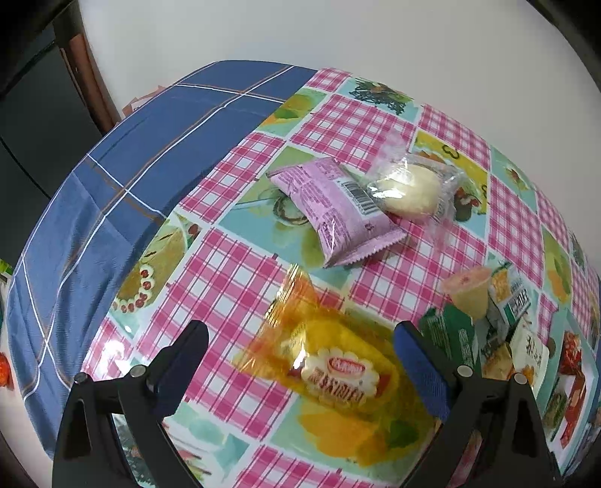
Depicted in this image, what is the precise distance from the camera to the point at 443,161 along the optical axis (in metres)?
0.224

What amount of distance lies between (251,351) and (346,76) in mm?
386

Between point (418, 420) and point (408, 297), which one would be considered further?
point (408, 297)

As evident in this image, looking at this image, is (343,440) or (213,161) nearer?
(343,440)

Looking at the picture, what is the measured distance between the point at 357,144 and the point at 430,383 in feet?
0.773

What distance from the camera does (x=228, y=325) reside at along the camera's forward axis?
15.6 cm

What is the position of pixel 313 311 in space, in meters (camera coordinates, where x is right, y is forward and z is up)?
(0.008, 0.125, -0.029)

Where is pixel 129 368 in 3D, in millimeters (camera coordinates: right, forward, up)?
(-140, 135, -91)

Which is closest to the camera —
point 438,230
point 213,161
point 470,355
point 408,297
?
point 470,355

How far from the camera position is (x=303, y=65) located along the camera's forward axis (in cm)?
32.6

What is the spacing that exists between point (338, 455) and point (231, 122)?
14.11 inches

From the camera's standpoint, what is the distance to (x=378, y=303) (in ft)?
0.543

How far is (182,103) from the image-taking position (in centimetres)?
28.0

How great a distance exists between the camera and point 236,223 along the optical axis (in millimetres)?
188

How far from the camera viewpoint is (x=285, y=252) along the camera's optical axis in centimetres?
17.9

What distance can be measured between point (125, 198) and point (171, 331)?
16.4 cm

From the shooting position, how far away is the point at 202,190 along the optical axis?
20.2 centimetres

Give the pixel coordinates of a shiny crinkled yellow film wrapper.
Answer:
[331, 360]
